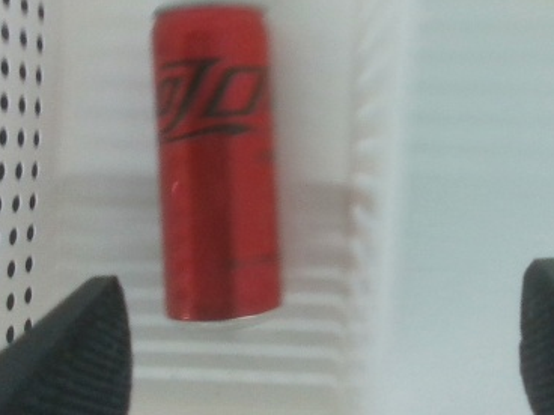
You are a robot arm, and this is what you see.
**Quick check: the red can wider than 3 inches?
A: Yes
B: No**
B: No

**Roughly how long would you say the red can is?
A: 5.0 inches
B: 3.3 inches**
A: 5.0 inches

